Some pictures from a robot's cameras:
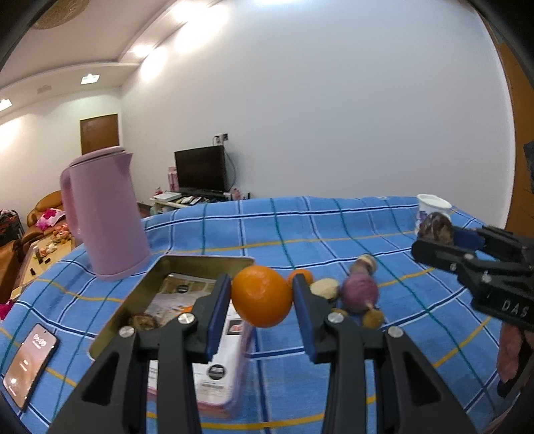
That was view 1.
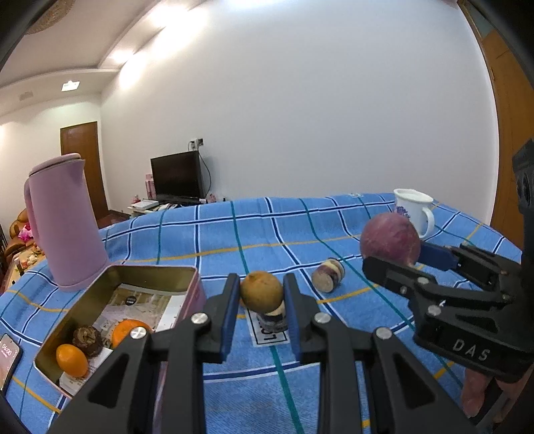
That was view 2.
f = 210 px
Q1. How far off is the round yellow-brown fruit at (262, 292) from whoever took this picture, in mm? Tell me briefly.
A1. Maybe 109mm.

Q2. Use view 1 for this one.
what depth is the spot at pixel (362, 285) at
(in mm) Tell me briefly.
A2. Around 209mm.

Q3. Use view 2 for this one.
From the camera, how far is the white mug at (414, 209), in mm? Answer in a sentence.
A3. I'd estimate 330mm.

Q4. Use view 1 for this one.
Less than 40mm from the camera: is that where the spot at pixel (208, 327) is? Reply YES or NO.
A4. NO

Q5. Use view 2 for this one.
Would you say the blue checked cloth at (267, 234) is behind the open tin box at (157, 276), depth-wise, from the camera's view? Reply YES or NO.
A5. YES

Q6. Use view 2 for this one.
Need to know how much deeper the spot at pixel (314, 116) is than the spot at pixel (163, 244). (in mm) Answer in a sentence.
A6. The spot at pixel (314, 116) sits 861mm further back.

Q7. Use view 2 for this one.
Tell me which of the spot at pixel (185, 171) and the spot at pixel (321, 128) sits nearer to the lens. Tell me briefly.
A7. The spot at pixel (321, 128), I think.

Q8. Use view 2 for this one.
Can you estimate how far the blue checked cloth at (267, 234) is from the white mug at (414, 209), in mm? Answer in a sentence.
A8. They're about 313mm apart.

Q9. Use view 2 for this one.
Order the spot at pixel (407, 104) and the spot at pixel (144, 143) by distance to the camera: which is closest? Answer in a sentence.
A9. It's the spot at pixel (407, 104).

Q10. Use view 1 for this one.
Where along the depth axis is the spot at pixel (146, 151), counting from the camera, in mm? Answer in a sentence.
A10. It's about 2710mm away.

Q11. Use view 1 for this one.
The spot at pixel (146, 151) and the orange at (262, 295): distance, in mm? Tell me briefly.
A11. approx 3418mm

